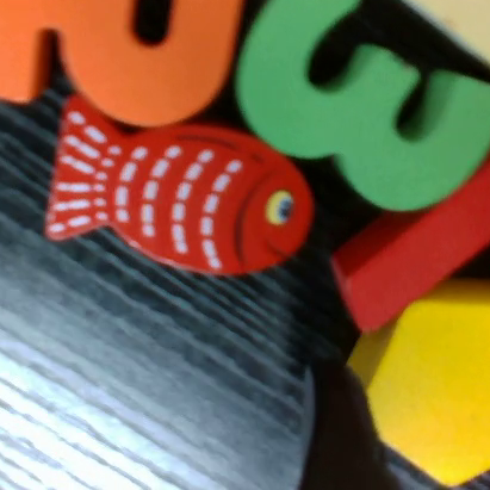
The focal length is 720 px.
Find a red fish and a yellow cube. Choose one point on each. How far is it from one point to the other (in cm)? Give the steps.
Red fish: pixel (209, 200), depth: about 11.1 cm
Yellow cube: pixel (463, 376), depth: about 12.1 cm
Difference across the image: about 5.2 cm
Depth difference = 12.1 - 11.1 = 1.0 cm
Distance = sqrt(difference across the image^2 + depth difference^2) = sqrt(5.2^2 + 1.0^2) = 5.3 cm
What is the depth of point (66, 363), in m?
0.13
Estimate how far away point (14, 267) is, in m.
0.13
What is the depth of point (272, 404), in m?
0.14
